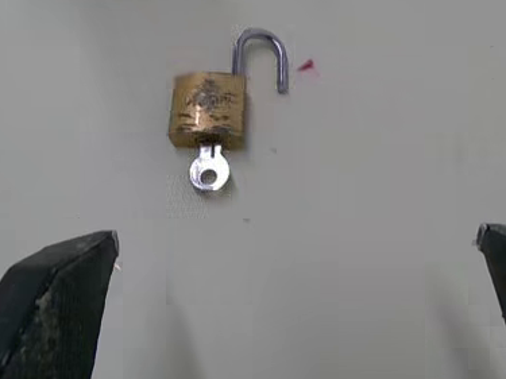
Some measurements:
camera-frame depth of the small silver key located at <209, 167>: 16.5 cm
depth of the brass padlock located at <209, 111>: 16.4 cm
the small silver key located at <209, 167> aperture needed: 1.2 cm
